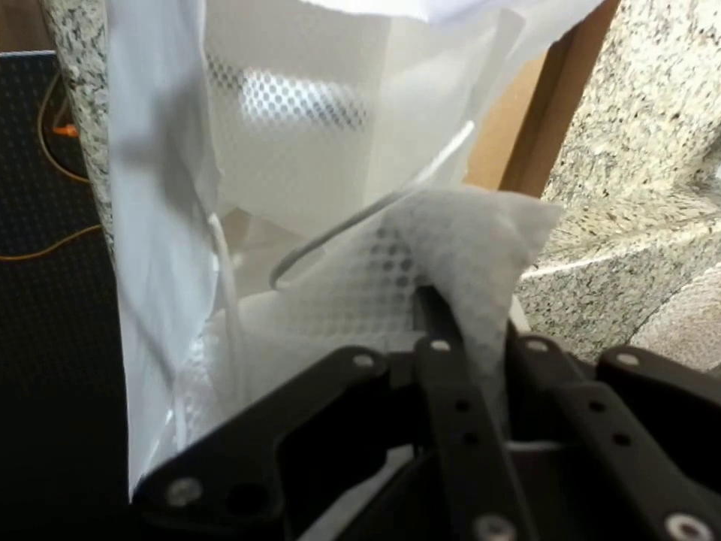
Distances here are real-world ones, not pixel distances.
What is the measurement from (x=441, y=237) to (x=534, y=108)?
1.773 ft

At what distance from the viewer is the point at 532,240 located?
0.150 m

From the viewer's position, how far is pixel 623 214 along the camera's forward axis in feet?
2.615

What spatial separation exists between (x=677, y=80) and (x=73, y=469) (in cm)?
173.3

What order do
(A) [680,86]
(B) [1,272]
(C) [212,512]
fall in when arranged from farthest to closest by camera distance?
(B) [1,272]
(A) [680,86]
(C) [212,512]

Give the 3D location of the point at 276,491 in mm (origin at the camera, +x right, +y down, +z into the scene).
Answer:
(-13, 35, 86)

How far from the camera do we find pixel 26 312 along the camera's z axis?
4.179ft

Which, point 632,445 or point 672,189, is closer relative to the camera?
point 632,445

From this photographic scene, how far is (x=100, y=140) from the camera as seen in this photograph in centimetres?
42.9

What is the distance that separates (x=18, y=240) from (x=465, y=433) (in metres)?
1.319

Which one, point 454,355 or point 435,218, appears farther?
point 435,218

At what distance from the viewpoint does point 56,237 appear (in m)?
1.196

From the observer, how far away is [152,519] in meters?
0.078

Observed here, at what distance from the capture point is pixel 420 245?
159mm

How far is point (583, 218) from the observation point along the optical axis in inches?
30.79

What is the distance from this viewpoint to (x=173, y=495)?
0.273 ft

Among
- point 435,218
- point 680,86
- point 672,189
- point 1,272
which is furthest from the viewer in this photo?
point 1,272

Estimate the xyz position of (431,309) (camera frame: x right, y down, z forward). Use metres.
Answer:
(0.019, 0.011, 0.151)

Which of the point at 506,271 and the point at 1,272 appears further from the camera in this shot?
the point at 1,272

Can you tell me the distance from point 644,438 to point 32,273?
137.2cm

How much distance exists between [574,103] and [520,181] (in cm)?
10.9

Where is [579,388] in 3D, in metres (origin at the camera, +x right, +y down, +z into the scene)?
(0.041, 0.022, 0.102)

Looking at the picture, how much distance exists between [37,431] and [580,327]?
1.407 meters
